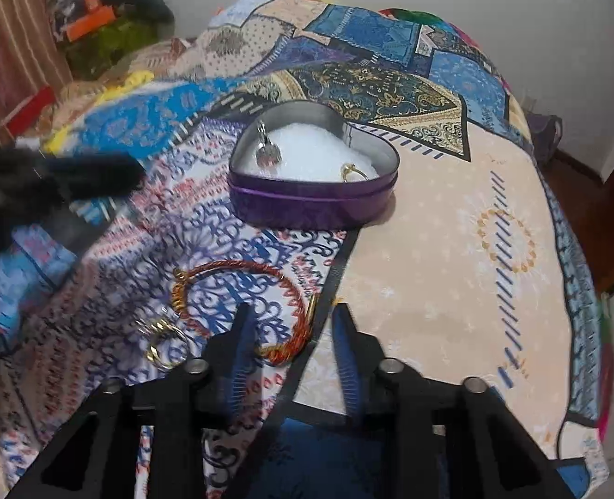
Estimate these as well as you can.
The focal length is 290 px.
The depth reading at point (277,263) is 14.2 cm.
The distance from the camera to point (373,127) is 22.6 cm.
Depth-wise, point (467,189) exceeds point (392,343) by 7.5 cm.
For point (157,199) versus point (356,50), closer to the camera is point (157,199).
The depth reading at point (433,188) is 18.9 cm.
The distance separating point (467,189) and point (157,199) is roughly 23.3 cm.
